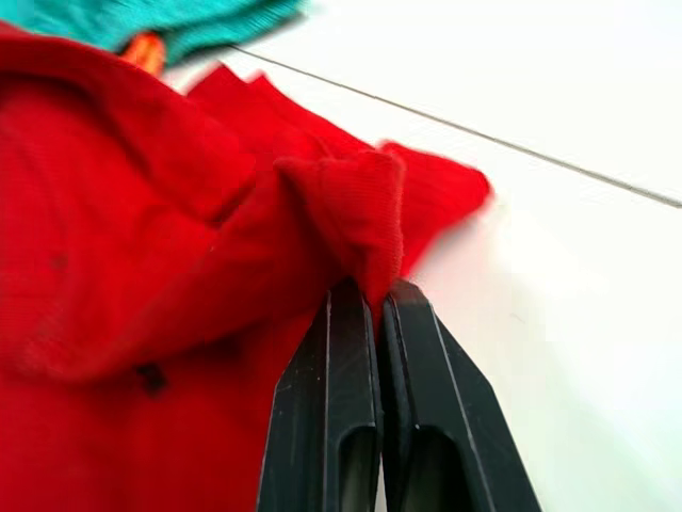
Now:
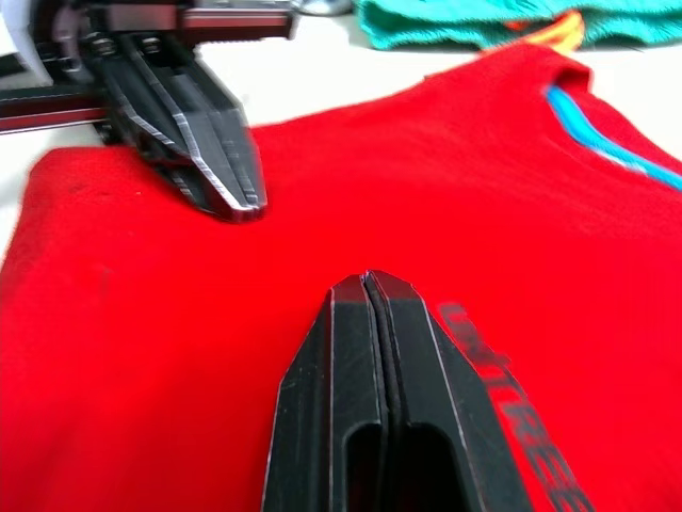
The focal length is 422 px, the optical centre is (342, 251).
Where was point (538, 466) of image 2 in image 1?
out of view
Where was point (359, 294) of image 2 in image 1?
on the gripper
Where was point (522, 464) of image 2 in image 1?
on the gripper
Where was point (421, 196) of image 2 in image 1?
out of view
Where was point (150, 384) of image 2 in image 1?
out of view
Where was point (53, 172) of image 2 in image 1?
out of view
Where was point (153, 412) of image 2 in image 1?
out of view
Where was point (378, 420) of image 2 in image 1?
on the gripper
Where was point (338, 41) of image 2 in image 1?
out of view
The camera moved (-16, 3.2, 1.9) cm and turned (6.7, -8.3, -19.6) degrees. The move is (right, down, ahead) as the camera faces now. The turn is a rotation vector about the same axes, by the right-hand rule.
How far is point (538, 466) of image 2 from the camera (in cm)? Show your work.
Match in image 1: out of view, so can't triangulate
Depth by eye: about 7.2 cm
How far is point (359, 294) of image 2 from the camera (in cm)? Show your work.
Match in image 1: it moves with the camera, so can't triangulate
Depth by eye: about 7.8 cm
